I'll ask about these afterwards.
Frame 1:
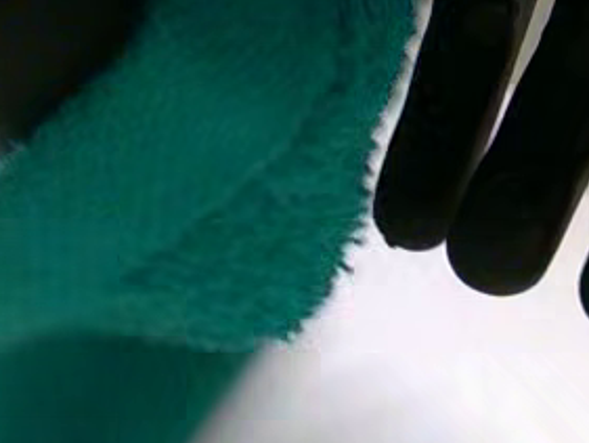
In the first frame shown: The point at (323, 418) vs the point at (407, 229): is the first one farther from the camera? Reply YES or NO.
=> YES
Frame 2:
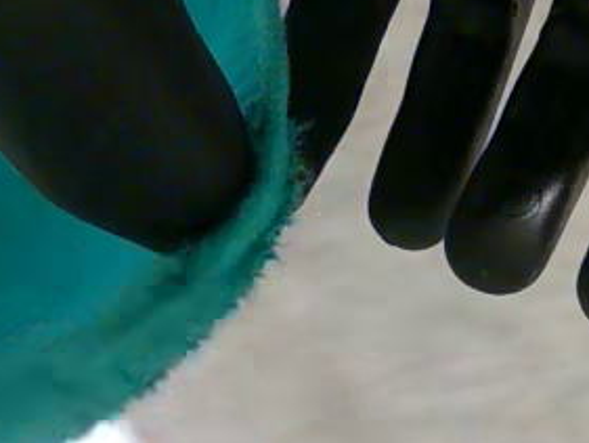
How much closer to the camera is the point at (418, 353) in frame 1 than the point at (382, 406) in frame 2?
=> 22.0cm
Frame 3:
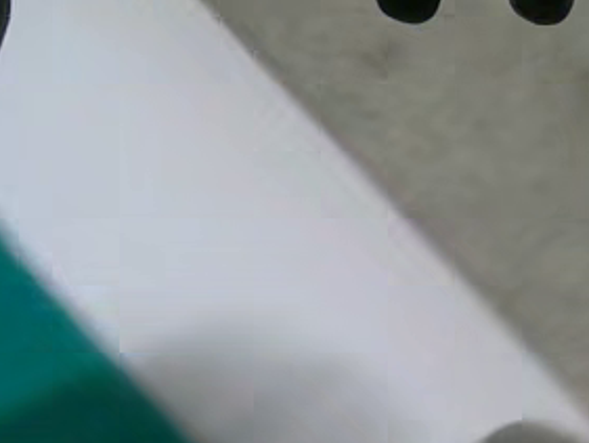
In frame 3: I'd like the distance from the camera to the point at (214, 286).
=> 36.4cm
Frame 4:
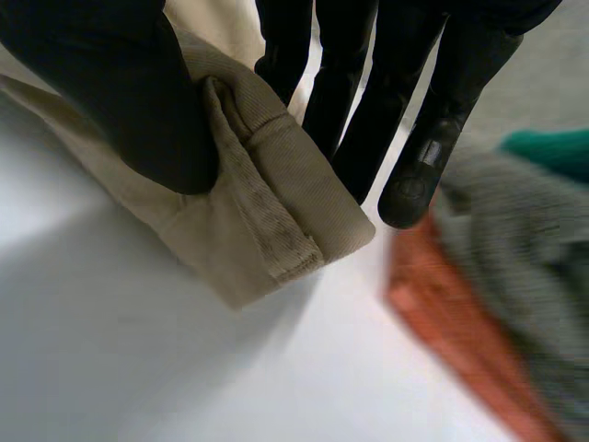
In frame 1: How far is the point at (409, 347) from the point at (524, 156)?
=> 25.2cm
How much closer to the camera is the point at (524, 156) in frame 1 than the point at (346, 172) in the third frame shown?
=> 48.0cm
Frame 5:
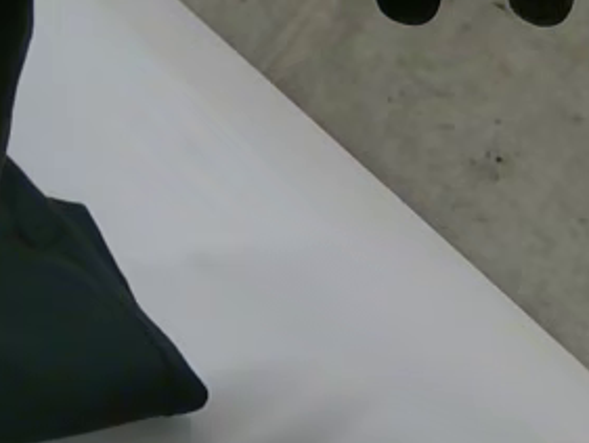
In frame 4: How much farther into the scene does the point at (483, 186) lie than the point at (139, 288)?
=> 5.9cm
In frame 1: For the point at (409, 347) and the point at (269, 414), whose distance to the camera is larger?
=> the point at (409, 347)
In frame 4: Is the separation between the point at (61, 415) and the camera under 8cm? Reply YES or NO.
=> NO
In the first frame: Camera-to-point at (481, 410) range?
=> 35.5cm
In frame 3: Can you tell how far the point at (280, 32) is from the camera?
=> 64.0cm
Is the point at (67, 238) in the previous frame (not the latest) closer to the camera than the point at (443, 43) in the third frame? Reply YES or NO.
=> YES
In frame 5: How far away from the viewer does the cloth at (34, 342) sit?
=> 23.0cm
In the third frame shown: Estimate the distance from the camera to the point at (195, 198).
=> 41.1cm
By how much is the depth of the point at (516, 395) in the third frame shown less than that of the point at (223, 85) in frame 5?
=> 10.9cm
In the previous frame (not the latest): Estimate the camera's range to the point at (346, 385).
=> 18.0cm
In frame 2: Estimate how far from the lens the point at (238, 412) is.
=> 61.2cm
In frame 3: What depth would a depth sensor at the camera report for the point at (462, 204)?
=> 60.2cm
